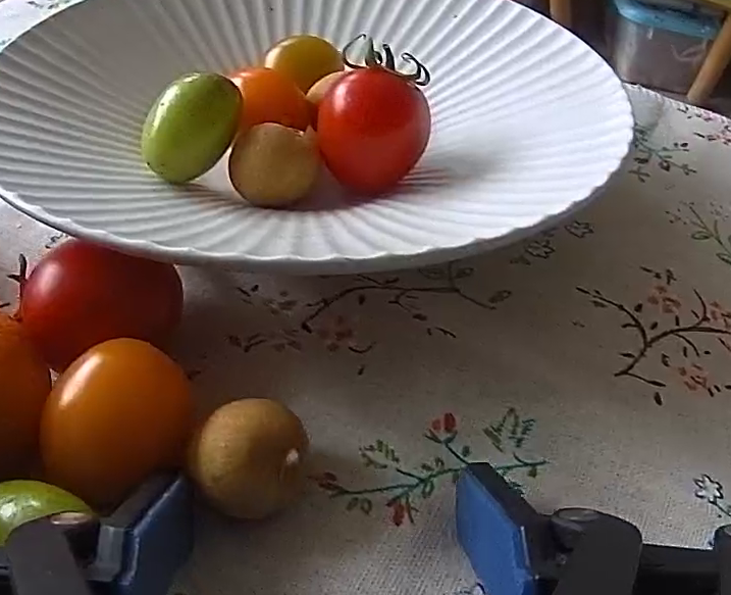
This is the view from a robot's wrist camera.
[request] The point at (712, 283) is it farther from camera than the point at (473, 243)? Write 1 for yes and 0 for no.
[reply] 1
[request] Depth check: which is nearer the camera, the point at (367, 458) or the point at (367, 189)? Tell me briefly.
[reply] the point at (367, 458)
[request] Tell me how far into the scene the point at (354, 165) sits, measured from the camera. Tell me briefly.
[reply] Around 21.5 cm.
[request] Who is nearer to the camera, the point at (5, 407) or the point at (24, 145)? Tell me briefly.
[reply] The point at (5, 407) is the nearer one.
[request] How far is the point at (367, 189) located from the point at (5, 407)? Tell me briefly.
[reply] Straight line: 12.0 cm.
